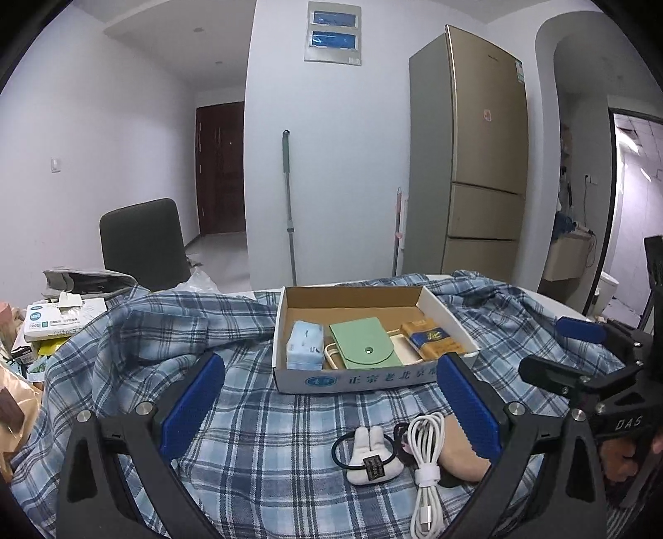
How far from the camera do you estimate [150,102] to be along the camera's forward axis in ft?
5.532

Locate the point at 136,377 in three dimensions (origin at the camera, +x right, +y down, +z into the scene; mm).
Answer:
(-229, 114, 218)

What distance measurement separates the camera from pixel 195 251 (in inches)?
121.85

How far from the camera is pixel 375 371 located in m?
0.244

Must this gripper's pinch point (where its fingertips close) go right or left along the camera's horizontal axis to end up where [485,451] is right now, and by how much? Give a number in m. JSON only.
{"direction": "right", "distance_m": 0.050}

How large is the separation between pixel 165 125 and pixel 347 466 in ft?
11.427

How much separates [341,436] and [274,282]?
4.494 ft

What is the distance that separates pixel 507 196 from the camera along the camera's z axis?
997 millimetres

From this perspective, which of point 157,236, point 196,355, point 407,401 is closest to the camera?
point 407,401

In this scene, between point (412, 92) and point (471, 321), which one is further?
point (412, 92)

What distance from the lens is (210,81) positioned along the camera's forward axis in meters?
2.518

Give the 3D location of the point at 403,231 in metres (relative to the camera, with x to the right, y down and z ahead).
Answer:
(0.457, -0.307, 1.543)

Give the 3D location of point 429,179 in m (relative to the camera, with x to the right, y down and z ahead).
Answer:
(0.497, -0.508, 1.154)

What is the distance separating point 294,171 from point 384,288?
1.098m

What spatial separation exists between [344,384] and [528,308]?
354mm

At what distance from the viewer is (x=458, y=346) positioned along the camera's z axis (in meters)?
0.286

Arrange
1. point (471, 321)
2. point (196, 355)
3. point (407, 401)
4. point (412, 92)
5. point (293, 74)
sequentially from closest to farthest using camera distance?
1. point (407, 401)
2. point (196, 355)
3. point (471, 321)
4. point (293, 74)
5. point (412, 92)

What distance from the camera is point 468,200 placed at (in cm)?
98.2

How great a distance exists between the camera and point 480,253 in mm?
1098

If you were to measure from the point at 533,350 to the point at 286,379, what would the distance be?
0.370 meters

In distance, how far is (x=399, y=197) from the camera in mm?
1128

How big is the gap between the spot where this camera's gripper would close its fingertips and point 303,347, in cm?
15.9

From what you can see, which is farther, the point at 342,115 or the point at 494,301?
the point at 342,115

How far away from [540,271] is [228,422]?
1.946m

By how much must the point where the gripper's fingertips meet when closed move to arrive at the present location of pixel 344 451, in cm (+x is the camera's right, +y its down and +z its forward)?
(1.2, 11.8, 6.0)

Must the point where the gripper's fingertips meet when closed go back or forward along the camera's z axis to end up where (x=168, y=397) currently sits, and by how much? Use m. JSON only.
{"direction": "back", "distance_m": 0.064}

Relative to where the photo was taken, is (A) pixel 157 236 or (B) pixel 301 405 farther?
(A) pixel 157 236
